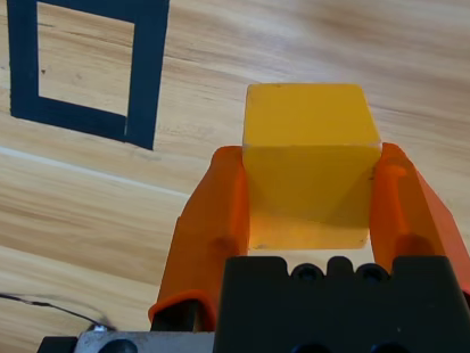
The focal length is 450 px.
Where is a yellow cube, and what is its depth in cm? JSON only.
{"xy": [313, 147], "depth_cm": 12.8}
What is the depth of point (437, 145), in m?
0.278
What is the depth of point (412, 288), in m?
0.076
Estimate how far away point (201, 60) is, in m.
0.273
